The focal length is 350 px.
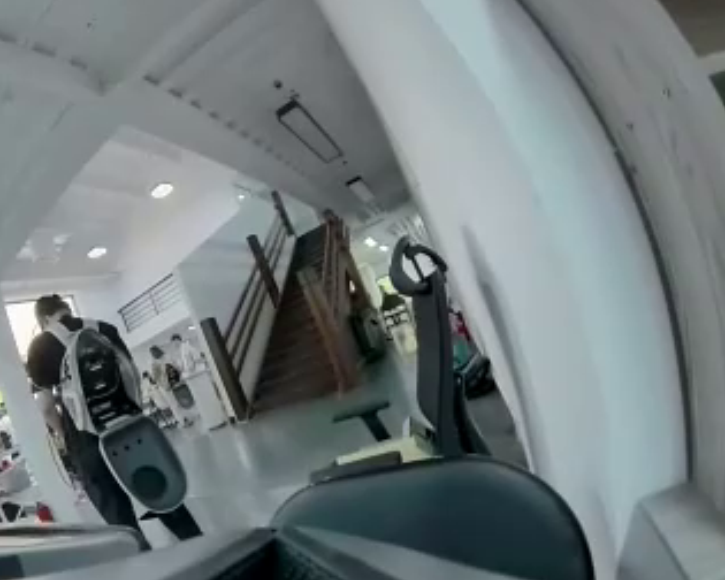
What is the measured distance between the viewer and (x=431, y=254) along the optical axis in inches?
39.16

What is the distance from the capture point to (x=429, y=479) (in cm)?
36.1

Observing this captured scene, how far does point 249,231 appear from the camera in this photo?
15.479 feet

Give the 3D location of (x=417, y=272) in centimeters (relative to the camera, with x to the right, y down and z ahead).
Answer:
(15.2, -4.8, 98.4)

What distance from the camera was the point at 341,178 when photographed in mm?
4007

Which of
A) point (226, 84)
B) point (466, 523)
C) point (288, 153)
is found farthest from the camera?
point (288, 153)

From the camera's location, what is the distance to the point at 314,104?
2739mm

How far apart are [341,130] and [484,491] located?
131.60 inches

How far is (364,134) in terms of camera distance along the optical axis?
3399mm

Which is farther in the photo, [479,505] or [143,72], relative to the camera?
[143,72]

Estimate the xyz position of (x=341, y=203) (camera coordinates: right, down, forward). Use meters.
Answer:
(-0.256, -1.164, 4.747)

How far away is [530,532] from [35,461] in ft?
10.29

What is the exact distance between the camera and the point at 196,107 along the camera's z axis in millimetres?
2122

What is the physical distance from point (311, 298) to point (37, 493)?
9.620ft

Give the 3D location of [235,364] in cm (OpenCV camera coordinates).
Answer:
(-131.0, 76.5, 338.6)

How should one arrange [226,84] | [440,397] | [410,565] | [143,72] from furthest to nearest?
[226,84] → [143,72] → [440,397] → [410,565]

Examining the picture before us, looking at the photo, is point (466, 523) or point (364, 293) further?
point (364, 293)

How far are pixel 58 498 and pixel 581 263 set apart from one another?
3.24 metres

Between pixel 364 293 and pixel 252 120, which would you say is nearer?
pixel 252 120

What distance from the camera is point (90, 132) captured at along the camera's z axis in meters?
1.55

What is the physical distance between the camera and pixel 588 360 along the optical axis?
0.33 m

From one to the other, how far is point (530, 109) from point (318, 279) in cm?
295.3

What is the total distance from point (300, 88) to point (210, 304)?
2.27 m
